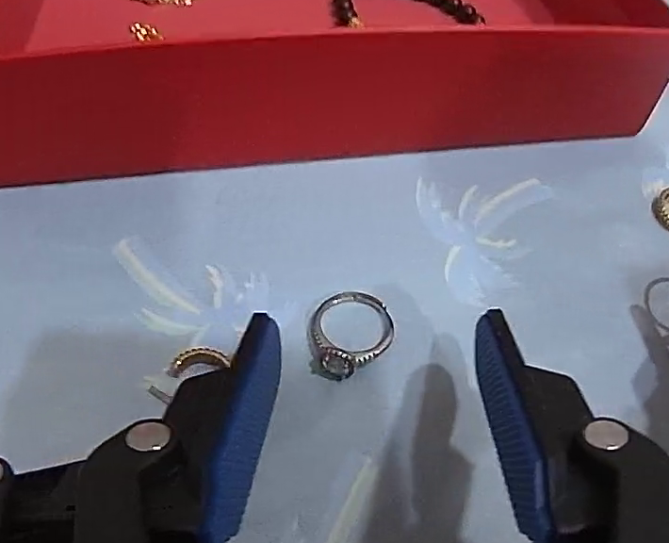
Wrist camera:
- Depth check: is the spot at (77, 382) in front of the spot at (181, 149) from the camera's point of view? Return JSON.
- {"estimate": true}
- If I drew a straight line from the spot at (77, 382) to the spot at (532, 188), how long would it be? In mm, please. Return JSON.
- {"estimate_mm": 145}
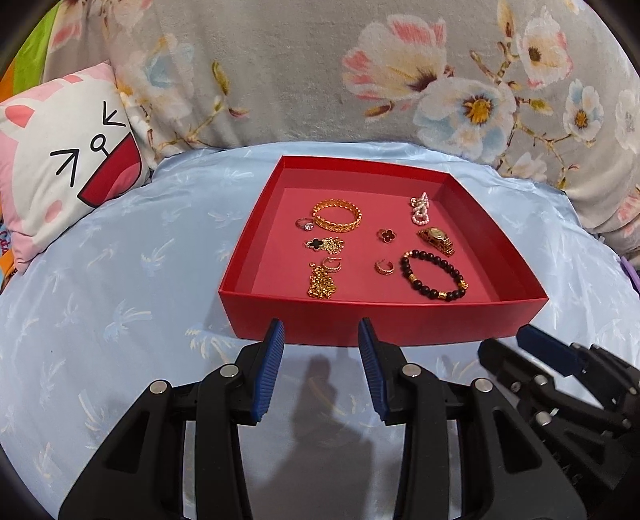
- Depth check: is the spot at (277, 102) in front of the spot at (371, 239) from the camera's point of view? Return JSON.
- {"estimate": false}
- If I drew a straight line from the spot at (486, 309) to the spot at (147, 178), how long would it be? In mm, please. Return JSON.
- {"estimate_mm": 617}
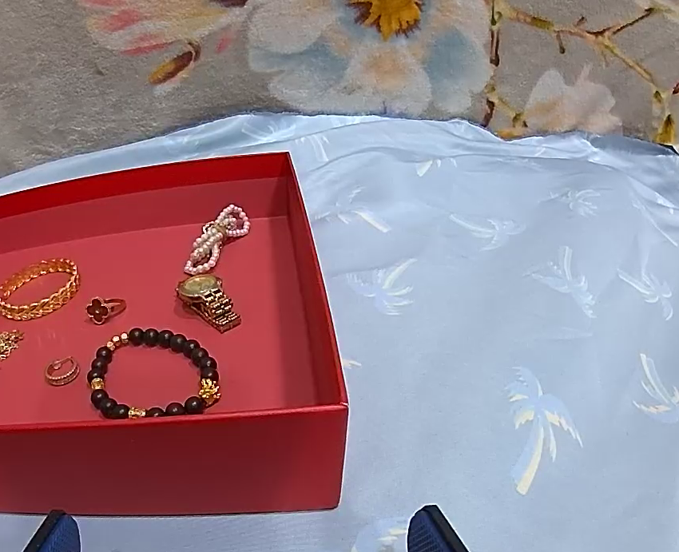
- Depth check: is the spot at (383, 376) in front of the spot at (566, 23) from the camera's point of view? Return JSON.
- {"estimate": true}
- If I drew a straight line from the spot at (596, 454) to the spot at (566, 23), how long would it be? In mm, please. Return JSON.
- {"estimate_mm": 411}
